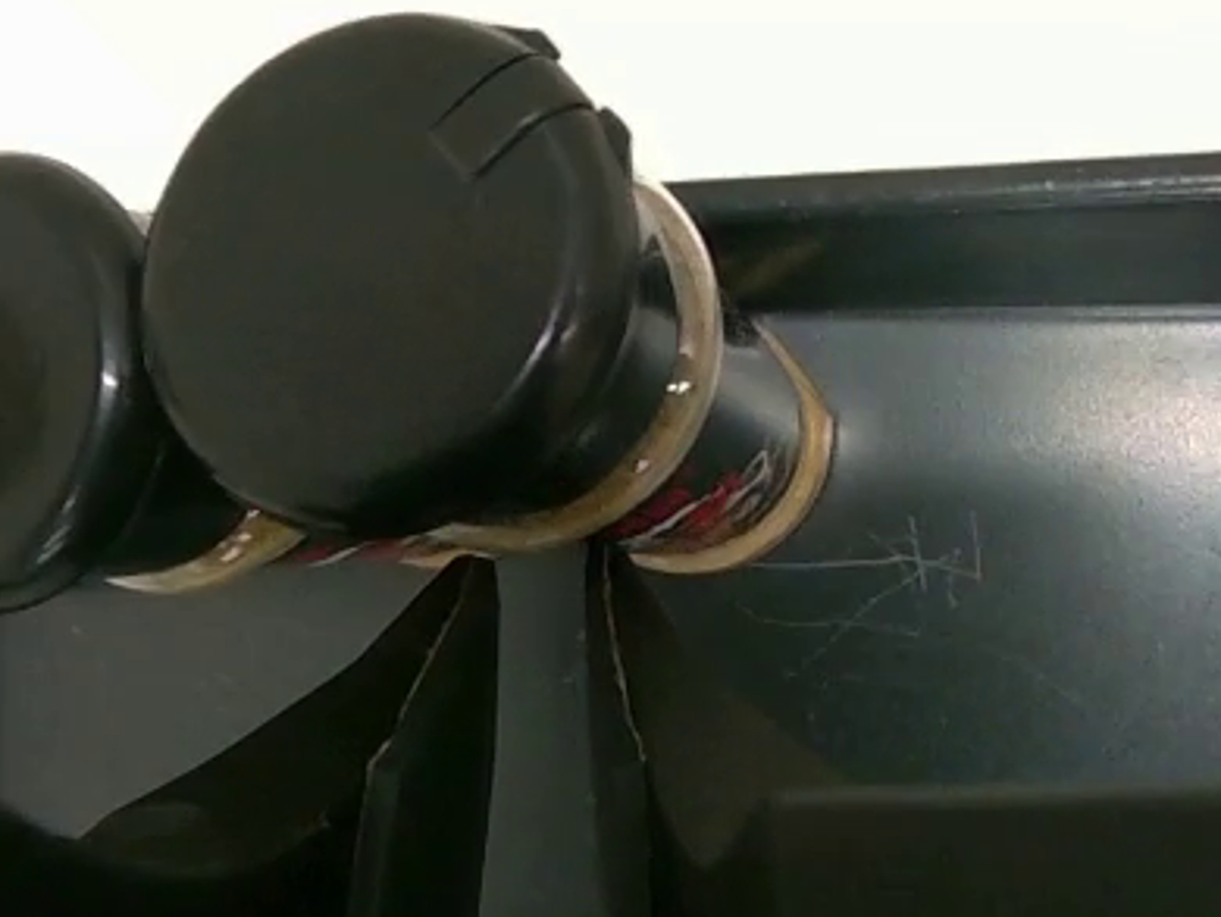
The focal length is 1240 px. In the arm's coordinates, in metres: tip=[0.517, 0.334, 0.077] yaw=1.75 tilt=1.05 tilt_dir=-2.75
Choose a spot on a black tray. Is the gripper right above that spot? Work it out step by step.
Black tray: at (1197, 502)
Where the gripper would land: (540, 580)
Gap right in the picture ≈ 0.078 m
Gap up in the picture ≈ 0.010 m
Picture right, in the arm's axes = (cos(yaw), sin(yaw)) = (cos(1.75), sin(1.75)) = (-0.178, 0.984)
Picture up, in the arm's axes = (-sin(yaw), cos(yaw)) = (-0.984, -0.178)
Move = gap right · picture right + gap up · picture up = 0.078 · (-0.178, 0.984) + 0.010 · (-0.984, -0.178) = (-0.024, 0.075) m
New position = tip + move = (0.517, 0.334) + (-0.024, 0.075) = (0.493, 0.409) m
Distance to move = √((-0.024)² + 0.075²) = 0.079 m
Lined up (within 0.02 m)? 0.079 ≥ 0.02, so no
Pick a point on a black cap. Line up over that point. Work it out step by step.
Black cap: at (399, 308)
Where the gripper would land: (540, 580)
Gap right in the picture ≈ 0.015 m, ignoring height (the point only appears left of the landing spot because of the viewpoint)
Gap up in the picture ≈ 0.019 m
Picture right, in the arm's axes = (cos(yaw), sin(yaw)) = (cos(1.75), sin(1.75)) = (-0.178, 0.984)
Picture up, in the arm's axes = (-sin(yaw), cos(yaw)) = (-0.984, -0.178)
Move = gap right · picture right + gap up · picture up = 0.015 · (-0.178, 0.984) + 0.019 · (-0.984, -0.178) = (-0.021, 0.011) m
New position = tip + move = (0.517, 0.334) + (-0.021, 0.011) = (0.496, 0.345) m
Distance to move = √((-0.021)² + 0.011²) = 0.024 m
Lined up to begin with (within 0.02 m)? 0.024 ≥ 0.02, so no
